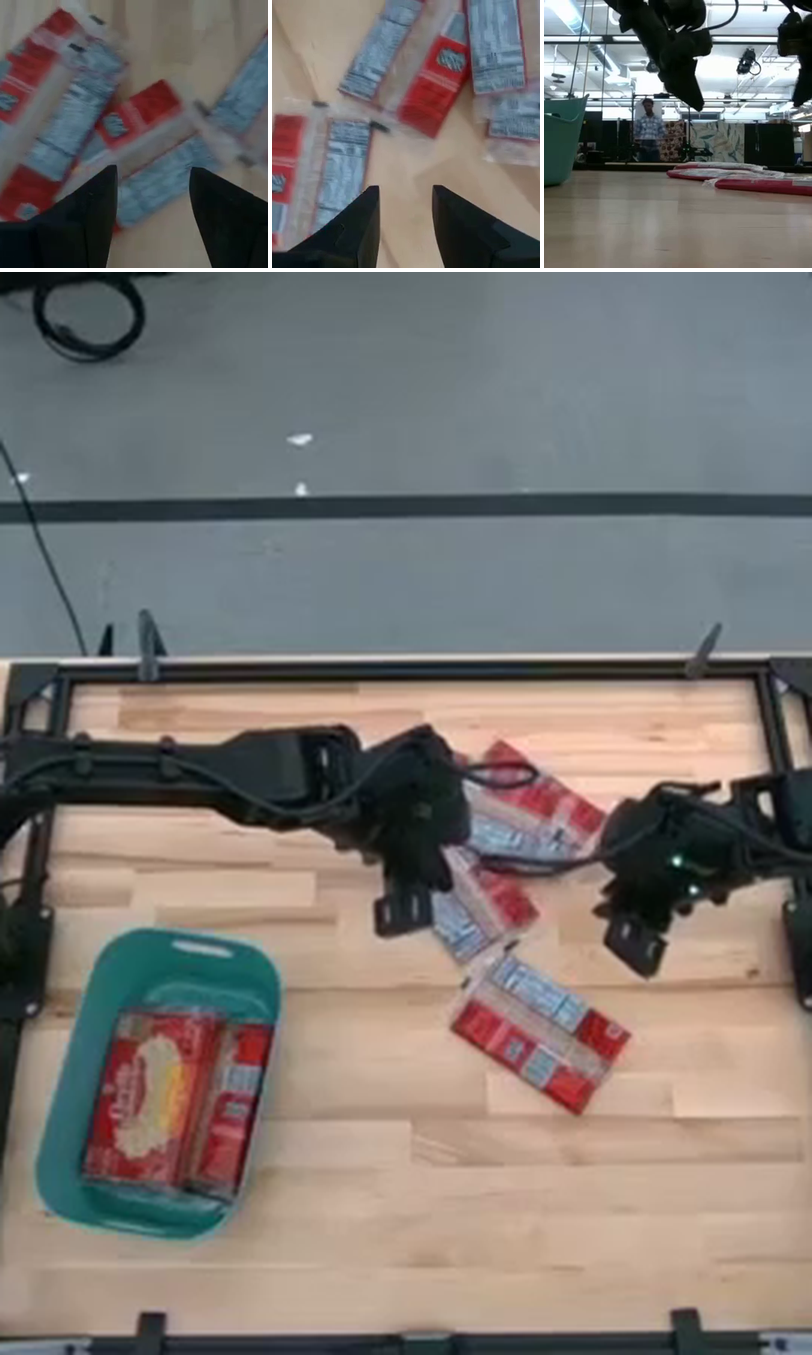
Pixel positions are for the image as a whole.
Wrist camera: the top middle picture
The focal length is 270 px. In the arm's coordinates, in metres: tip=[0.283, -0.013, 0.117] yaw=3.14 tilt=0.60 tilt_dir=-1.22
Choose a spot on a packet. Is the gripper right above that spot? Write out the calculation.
Packet: pixel (312, 176)
Spot straight below the gripper: (429, 199)
Error right in the image ≈ -0.107 m
Error up in the image ≈ 0.022 m
Image right, in the arm's axes = (cos(yaw), sin(yaw)) = (cos(3.14), sin(3.14)) = (-1.000, 0.002)
Image up, in the arm's axes = (-sin(yaw), cos(yaw)) = (-0.002, -1.000)
Move = error right × image right + error up × image up = -0.107 × (-1.000, 0.002) + 0.022 × (-0.002, -1.000) = (0.107, -0.022) m
New position = tip + move = (0.283, -0.013) + (0.107, -0.022) = (0.390, -0.035) m
Distance to move = √(0.107² + (-0.022)²) = 0.109 m
Lined up (within 0.02 m)? 0.109 ≥ 0.02, so no
